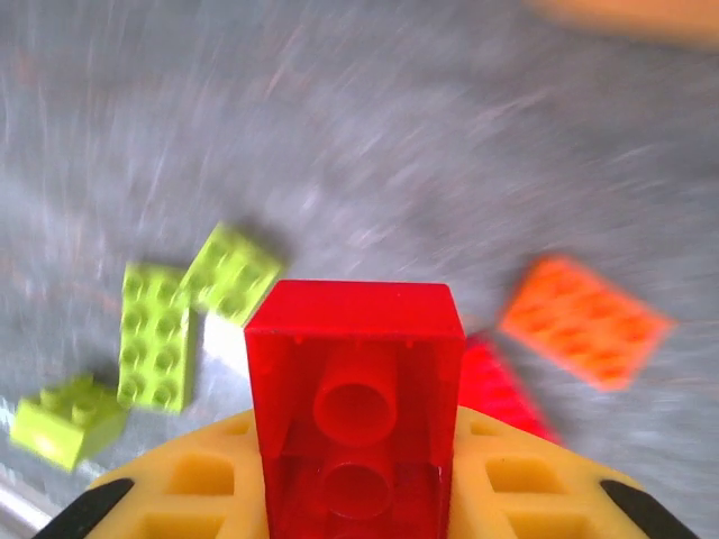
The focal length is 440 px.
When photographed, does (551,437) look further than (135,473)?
Yes

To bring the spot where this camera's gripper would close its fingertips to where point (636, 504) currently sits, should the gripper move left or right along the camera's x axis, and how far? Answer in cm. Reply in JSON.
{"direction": "right", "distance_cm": 3.5}

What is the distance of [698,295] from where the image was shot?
173mm

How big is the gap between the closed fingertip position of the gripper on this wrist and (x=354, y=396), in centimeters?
3.0

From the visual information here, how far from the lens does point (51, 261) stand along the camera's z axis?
209 mm

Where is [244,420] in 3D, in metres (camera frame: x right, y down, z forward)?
(-0.022, 0.029, 0.082)

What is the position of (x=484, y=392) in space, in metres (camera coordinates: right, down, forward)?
(0.047, 0.049, 0.170)

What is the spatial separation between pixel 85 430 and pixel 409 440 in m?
0.171

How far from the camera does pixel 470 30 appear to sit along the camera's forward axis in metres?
0.175

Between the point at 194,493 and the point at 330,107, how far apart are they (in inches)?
6.19

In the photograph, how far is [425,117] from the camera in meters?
0.180

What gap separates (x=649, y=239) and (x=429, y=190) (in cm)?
9.0

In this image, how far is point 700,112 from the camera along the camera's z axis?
167 mm

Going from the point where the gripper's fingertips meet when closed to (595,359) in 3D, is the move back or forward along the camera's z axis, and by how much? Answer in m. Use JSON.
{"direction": "forward", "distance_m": 0.068}

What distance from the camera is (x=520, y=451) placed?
2.81 inches

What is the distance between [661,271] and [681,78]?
0.075 m

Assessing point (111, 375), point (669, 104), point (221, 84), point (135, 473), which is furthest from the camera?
point (111, 375)

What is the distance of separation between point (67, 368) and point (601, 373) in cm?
24.0

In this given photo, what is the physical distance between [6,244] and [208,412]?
0.128 metres

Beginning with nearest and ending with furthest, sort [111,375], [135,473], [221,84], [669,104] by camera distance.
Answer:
[135,473] < [669,104] < [221,84] < [111,375]

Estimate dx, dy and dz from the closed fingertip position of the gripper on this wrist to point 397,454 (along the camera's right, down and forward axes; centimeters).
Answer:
(0.5, -0.5, -2.4)

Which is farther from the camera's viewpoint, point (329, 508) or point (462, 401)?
point (462, 401)

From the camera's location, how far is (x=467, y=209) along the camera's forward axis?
0.182 meters

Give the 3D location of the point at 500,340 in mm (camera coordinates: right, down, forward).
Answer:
(58, 32, 185)

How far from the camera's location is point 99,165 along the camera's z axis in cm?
20.1

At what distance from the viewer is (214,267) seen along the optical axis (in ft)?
0.585

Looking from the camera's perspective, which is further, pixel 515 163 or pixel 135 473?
pixel 515 163
